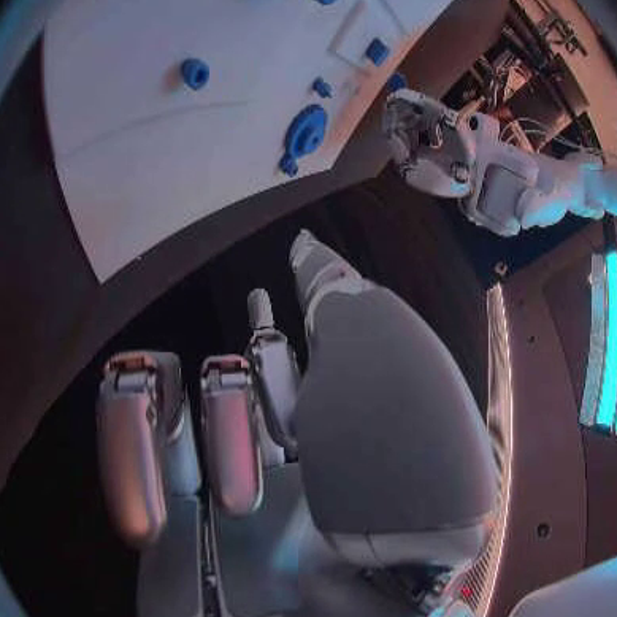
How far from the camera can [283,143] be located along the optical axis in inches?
9.02

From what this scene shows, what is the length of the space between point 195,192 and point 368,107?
0.293 metres

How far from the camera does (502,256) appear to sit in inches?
71.90

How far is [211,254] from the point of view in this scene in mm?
302

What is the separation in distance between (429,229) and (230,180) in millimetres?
1912

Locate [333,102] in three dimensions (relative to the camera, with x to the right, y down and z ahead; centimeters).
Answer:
(3.0, -21.2, 22.8)

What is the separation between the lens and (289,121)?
0.205m

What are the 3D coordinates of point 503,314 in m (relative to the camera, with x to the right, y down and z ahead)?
(2.032, -0.002, 1.670)

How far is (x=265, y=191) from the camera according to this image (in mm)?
298

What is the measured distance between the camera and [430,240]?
1.604 m

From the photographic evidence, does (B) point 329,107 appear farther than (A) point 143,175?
Yes

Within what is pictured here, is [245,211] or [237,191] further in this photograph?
[245,211]

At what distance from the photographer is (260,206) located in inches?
12.56

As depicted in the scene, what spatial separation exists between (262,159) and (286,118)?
0.047 metres

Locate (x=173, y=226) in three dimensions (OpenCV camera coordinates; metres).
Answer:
(-0.136, -0.069, 0.188)

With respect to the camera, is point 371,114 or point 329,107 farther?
point 371,114

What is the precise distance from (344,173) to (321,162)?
0.170 meters

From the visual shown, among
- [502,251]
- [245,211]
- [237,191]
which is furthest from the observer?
[502,251]

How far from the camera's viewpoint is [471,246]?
2.002 metres

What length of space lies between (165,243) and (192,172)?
0.077m

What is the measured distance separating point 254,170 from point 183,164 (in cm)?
9.8

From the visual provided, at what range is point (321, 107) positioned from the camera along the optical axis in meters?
0.214

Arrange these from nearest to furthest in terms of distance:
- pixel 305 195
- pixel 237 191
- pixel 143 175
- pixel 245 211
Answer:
pixel 143 175
pixel 237 191
pixel 245 211
pixel 305 195
